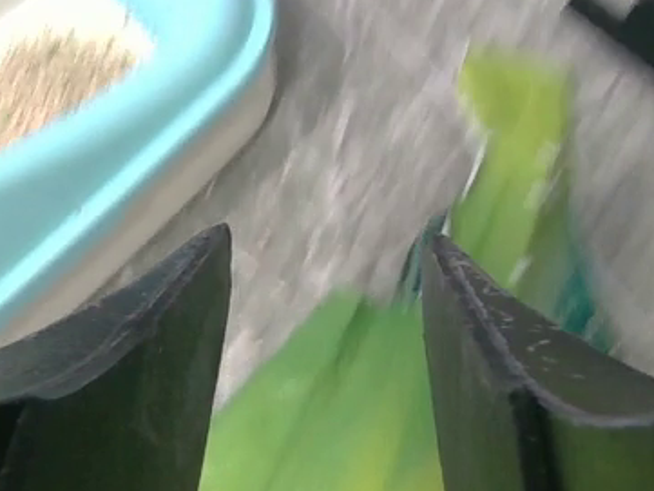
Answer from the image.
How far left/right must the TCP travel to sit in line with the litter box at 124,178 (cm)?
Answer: left by 13.3 cm
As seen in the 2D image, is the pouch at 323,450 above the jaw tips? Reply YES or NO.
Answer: NO
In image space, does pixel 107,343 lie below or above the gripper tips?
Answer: below
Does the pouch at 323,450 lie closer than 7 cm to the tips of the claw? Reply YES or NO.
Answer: NO
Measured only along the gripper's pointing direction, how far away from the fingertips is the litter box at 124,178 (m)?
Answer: 0.176 m
